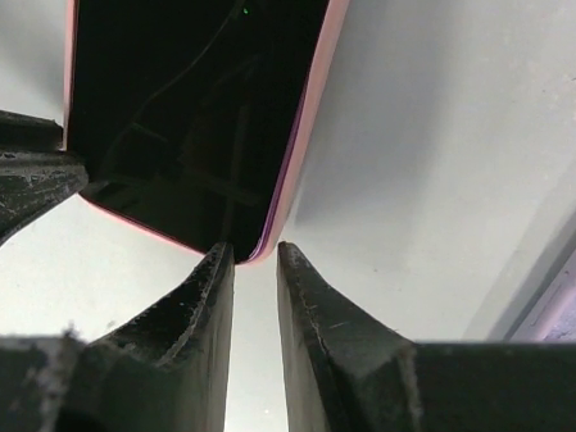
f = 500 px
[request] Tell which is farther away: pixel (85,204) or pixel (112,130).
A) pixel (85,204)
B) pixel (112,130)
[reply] A
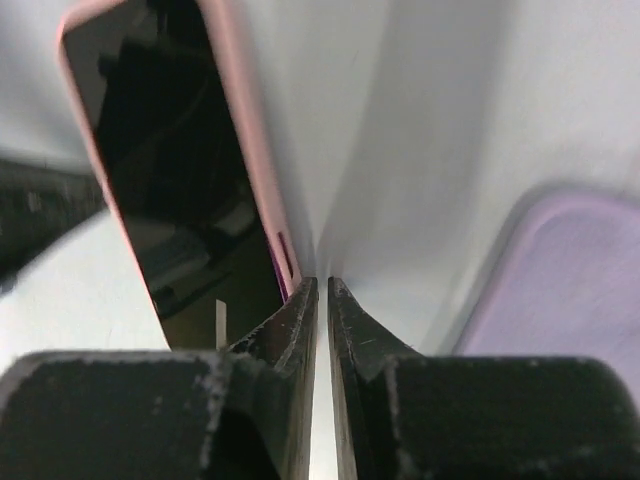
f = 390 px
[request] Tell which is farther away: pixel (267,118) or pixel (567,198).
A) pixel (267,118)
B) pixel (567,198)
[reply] A
